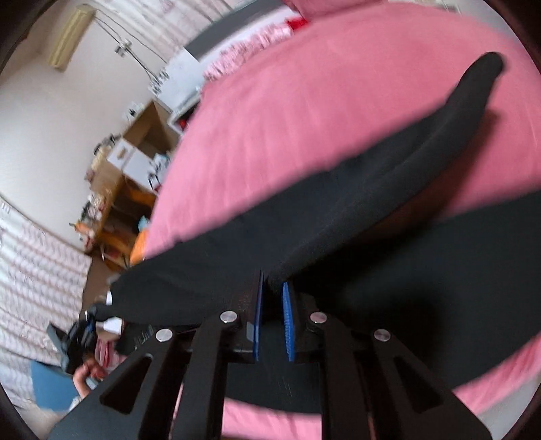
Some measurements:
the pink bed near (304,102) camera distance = 14.9 inches.
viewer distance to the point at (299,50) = 23.7 inches.
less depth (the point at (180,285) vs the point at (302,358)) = The point at (302,358).
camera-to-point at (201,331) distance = 2.7 inches.
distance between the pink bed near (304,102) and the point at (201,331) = 17.6 inches.
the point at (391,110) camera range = 9.8 inches.
